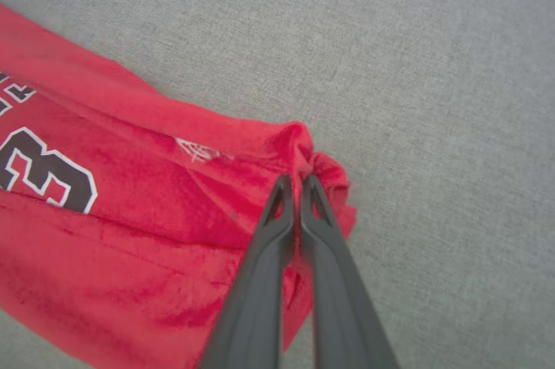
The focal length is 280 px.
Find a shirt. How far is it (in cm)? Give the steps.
Position in the image: (98, 193)
Edges: (42, 335), (146, 82)
Span in the image = √((146 − 42)² + (335 − 82)²) = 274 px
Real span ≈ 15.7 cm
Depth = focal length × real span ÷ span in the image = 280 × 15.7 ÷ 274 = 16.0 cm
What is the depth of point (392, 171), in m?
0.164
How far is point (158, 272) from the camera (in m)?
0.152
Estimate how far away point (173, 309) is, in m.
0.147
